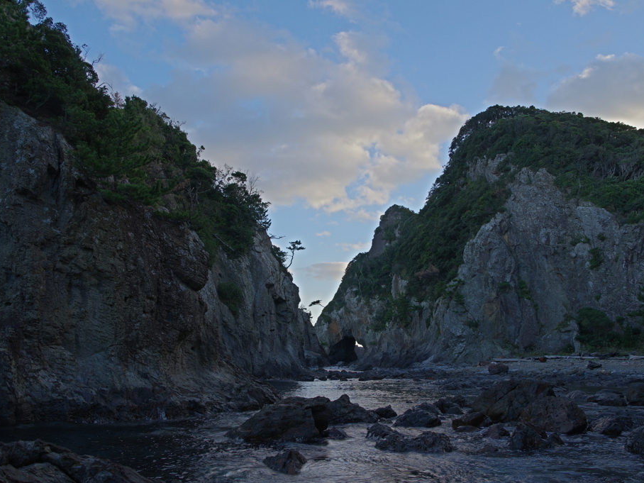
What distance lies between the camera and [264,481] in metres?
8.44

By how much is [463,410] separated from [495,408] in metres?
2.88

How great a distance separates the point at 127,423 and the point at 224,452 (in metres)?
5.12

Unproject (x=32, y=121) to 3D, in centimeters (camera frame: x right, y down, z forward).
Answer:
(-979, -406, 1595)

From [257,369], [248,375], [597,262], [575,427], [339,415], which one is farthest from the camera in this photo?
[597,262]

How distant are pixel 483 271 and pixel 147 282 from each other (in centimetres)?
4142

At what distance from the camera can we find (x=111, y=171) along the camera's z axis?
15.9 metres

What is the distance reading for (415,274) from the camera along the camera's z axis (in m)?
62.1

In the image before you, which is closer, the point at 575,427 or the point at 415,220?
the point at 575,427

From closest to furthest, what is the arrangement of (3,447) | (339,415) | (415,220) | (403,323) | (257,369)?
(3,447), (339,415), (257,369), (403,323), (415,220)

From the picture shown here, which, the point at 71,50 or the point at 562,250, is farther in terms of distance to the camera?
the point at 562,250

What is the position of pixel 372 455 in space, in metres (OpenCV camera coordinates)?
(1.14, 4.88, 10.58)

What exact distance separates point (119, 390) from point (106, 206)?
649 cm

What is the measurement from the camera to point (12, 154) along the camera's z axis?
49.9 feet

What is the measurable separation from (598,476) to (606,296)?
136 feet

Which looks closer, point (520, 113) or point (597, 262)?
point (597, 262)

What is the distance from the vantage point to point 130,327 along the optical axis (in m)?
16.5

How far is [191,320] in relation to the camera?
19.3 metres

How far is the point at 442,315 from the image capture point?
174 feet

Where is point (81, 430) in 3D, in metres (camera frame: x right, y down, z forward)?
(-6.35, 5.01, 12.43)

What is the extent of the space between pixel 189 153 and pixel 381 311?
4729 cm

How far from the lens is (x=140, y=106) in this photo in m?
33.0

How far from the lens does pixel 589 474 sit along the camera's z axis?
8525mm
